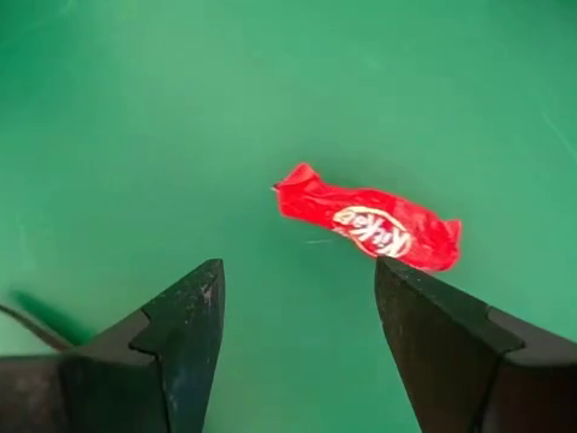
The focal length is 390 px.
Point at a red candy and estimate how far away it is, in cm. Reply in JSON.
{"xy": [394, 229], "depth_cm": 17.1}
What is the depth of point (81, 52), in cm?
21.0
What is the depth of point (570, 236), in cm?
17.8
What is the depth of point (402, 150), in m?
0.187
